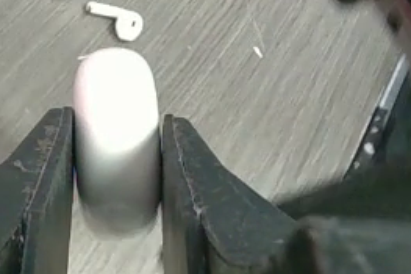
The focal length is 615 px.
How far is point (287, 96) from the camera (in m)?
0.39
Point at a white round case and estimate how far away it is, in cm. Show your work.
Position in the image: (114, 86)
Opposite edges: (116, 47), (116, 233)
Apparent size = 233 - 47 = 186 px
Physical size: about 4.4 cm
Distance from the camera = focal length * physical size / apparent size = 615 * 4.4 / 186 = 14.5 cm
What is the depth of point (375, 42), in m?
0.46
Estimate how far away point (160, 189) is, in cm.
14.2
